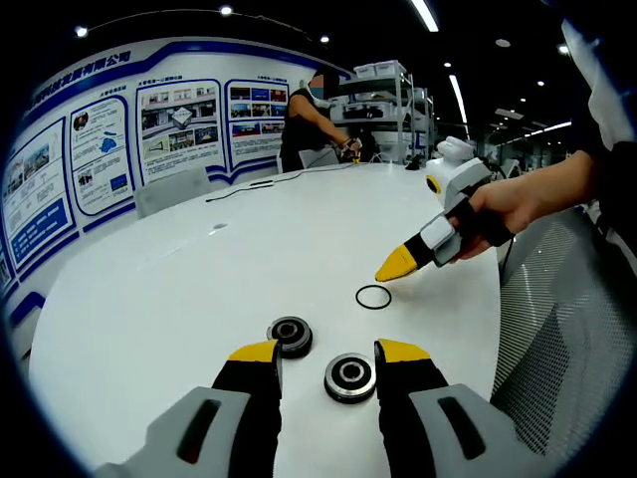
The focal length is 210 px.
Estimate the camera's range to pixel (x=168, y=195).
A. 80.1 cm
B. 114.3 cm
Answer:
A.
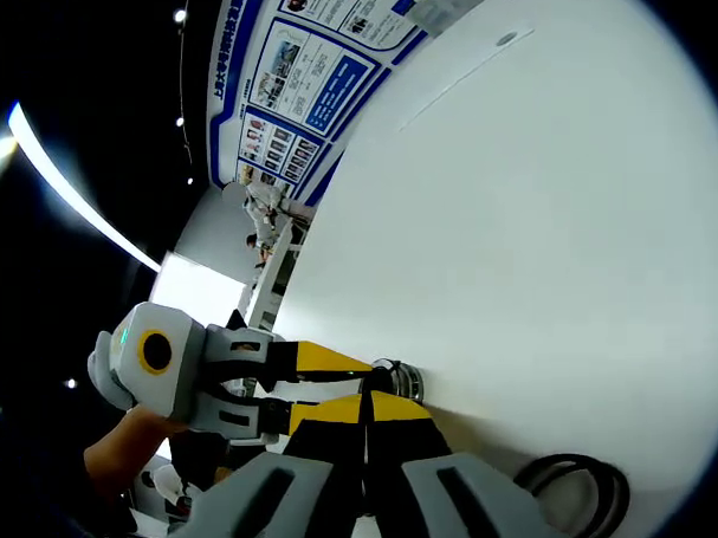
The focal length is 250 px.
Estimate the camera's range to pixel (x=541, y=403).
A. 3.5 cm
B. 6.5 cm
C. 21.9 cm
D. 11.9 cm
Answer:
B.
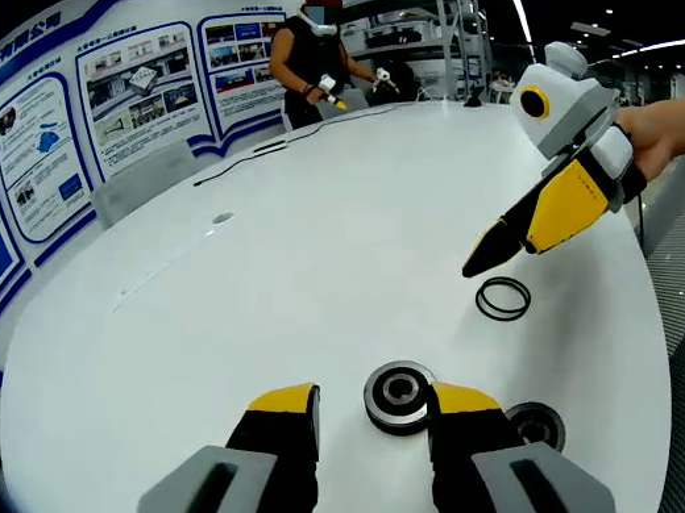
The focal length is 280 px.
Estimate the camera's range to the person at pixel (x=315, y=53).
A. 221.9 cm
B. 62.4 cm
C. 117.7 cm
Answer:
C.
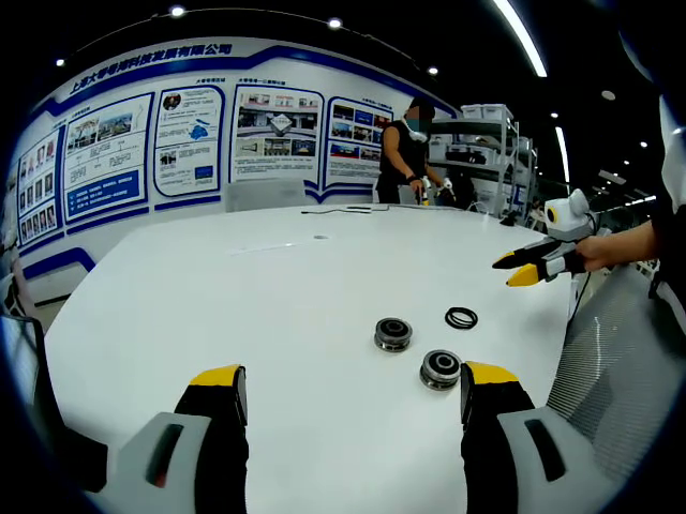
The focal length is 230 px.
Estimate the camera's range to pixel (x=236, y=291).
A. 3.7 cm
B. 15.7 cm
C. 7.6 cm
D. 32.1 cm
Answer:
D.
